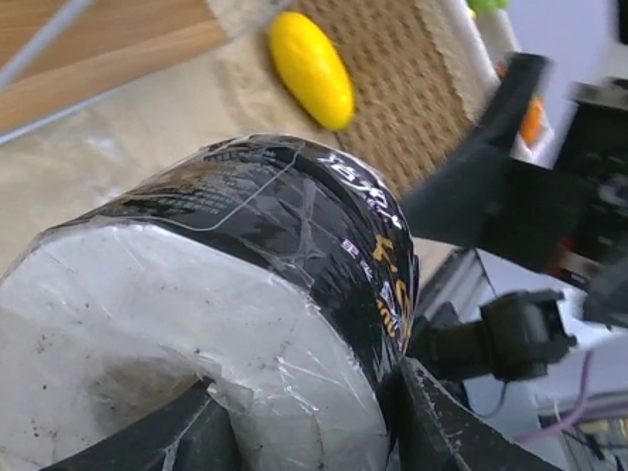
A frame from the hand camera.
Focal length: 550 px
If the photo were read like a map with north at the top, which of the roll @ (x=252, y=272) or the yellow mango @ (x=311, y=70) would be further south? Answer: The roll
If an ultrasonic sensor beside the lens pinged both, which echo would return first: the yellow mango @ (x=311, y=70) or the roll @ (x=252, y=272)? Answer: The roll
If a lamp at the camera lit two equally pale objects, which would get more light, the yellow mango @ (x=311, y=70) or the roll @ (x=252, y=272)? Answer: The roll
